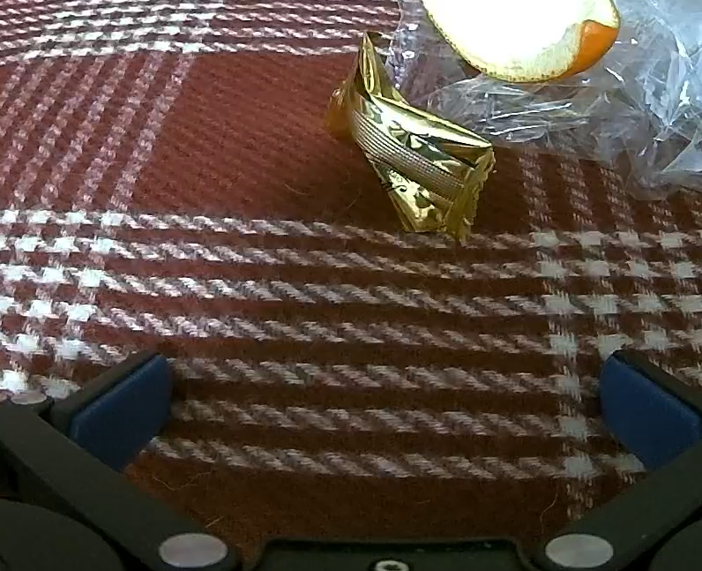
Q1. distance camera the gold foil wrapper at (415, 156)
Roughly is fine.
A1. ~166 millimeters

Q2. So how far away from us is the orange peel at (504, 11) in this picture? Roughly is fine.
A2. ~160 millimeters

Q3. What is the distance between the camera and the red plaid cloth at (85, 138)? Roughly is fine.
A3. ~211 millimeters

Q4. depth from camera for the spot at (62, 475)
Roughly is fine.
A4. ~73 millimeters

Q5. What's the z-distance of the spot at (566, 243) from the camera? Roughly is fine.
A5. ~175 millimeters

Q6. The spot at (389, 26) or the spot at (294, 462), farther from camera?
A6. the spot at (389, 26)

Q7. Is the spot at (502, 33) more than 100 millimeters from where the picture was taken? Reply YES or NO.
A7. YES

